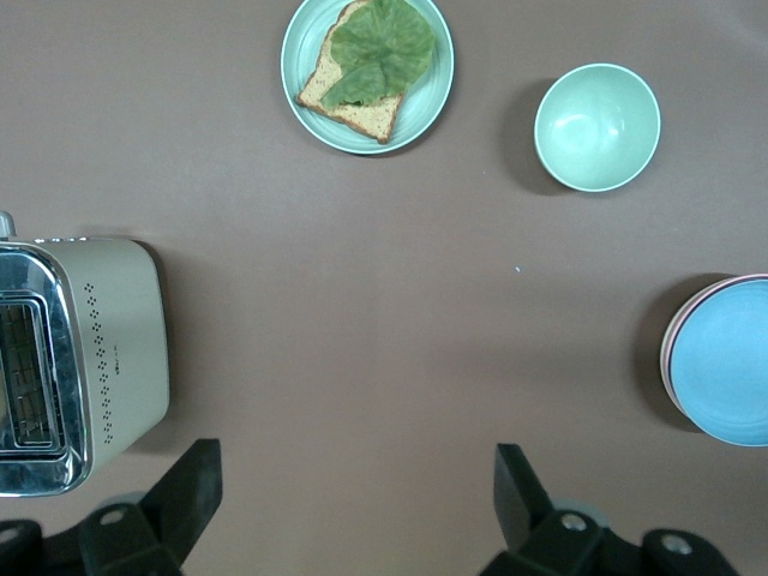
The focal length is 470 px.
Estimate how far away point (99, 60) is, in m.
0.56
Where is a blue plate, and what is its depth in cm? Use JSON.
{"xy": [718, 357], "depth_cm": 56.5}
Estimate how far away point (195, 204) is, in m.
0.58
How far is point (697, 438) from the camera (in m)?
0.60
